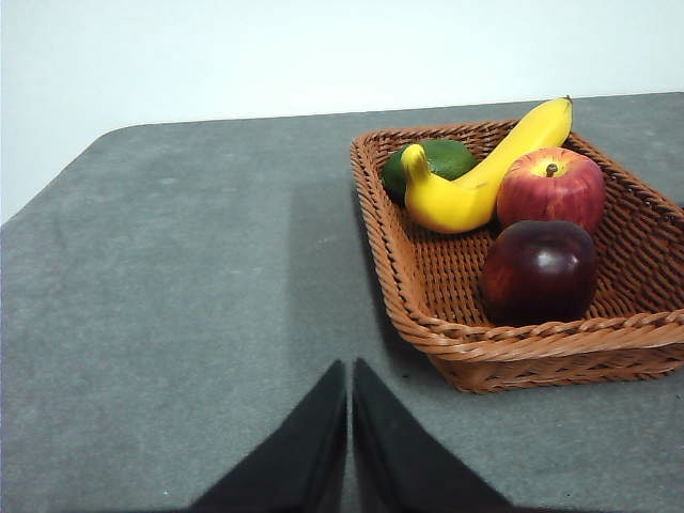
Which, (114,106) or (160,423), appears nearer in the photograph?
(160,423)

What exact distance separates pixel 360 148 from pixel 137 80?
412mm

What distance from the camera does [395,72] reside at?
0.683 metres

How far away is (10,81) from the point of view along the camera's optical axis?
64.0cm

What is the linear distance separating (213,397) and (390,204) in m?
0.203

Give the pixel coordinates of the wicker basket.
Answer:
[429,311]

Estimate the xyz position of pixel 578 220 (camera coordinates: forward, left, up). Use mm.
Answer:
(314, -147, 24)

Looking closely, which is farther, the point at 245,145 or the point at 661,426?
the point at 245,145

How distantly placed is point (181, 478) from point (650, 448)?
0.224 metres

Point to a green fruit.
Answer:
(433,161)

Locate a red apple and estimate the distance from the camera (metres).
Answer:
(550, 188), 0.313 metres

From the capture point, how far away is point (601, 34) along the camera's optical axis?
679 mm

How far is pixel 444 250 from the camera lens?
0.367m

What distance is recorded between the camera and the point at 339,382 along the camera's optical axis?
0.108 metres

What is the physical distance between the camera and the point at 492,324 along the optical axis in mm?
298

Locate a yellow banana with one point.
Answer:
(482,176)

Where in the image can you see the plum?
(538, 270)

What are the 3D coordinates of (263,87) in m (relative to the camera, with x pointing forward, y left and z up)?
(0.676, 0.120, 0.237)

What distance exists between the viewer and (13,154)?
69.2 centimetres

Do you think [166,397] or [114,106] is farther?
[114,106]

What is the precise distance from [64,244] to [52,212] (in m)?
0.075

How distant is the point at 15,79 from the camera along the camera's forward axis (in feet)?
2.097
